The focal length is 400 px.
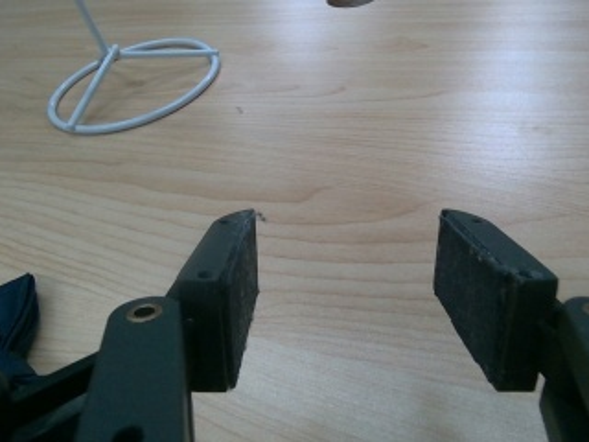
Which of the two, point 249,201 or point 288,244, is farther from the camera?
point 249,201

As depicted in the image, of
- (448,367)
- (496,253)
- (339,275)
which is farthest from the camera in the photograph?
(339,275)

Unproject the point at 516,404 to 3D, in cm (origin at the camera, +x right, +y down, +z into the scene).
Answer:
(7.2, 5.9, 12.4)

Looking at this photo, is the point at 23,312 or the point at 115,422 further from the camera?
the point at 23,312

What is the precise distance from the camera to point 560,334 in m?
0.07

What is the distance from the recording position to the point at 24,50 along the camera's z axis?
0.43 meters

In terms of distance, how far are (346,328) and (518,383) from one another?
0.272ft

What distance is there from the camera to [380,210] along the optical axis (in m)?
0.19

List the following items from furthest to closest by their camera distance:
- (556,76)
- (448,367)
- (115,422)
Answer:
(556,76) → (448,367) → (115,422)

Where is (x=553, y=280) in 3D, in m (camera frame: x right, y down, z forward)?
(0.045, 0.010, 0.067)

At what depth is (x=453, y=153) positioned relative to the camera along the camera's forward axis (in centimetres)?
20.6

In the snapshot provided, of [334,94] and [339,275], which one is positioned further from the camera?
[334,94]

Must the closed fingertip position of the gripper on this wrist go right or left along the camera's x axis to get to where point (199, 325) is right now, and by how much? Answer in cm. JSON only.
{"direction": "left", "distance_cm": 3.2}

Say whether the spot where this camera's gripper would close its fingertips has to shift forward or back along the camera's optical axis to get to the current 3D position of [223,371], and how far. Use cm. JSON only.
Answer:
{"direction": "back", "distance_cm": 3.6}

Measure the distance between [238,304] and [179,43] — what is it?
34.0cm

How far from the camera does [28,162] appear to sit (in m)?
0.28

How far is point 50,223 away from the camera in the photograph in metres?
0.23

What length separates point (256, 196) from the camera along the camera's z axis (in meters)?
0.21

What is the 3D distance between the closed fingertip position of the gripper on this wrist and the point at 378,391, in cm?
5.9

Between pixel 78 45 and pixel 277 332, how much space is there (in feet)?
1.30

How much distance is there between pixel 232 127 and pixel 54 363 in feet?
0.53

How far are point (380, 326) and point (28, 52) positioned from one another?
0.46 m

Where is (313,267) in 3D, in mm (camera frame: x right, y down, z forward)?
(9, 20, 175)

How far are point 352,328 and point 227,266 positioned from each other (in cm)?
8.9

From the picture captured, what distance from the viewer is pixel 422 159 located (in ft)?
0.68

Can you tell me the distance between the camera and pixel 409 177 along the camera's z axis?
0.657 feet

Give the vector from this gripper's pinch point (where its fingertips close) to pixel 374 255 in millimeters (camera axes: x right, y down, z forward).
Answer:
(20, 8, 61)
